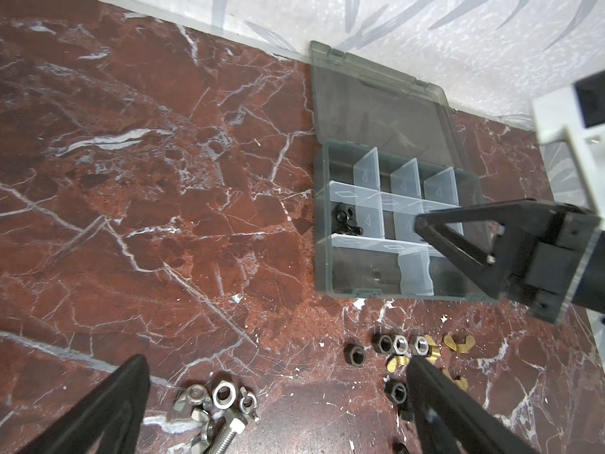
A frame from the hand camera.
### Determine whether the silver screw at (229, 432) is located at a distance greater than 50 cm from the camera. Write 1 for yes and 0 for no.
0

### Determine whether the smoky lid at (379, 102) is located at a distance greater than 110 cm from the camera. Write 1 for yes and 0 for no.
0

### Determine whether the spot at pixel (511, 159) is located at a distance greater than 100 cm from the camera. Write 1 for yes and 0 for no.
0

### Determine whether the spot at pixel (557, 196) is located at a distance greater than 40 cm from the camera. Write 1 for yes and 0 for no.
1

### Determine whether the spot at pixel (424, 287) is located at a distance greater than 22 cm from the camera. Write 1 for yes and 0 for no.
1

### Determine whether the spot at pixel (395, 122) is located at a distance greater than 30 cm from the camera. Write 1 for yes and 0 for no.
1

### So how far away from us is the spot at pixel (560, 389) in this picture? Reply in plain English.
The spot at pixel (560, 389) sits about 49.5 cm away.

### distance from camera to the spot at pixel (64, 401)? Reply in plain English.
Estimated at 21.6 cm.

